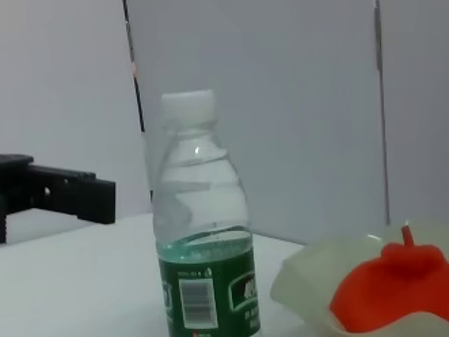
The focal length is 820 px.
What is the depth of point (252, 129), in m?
0.816
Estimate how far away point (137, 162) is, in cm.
100.9
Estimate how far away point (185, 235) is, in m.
0.480
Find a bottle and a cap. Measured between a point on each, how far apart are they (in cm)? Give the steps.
Bottle: at (204, 237), depth ≈ 47.8 cm
Cap: at (186, 109), depth ≈ 46.7 cm
Difference in the image plane ≈ 7.3 cm
Depth difference = 47.8 - 46.7 = 1.1 cm
Straight-line distance = √(difference in the image plane² + depth difference²) = √(7.3² + 1.1²) = 7.4 cm
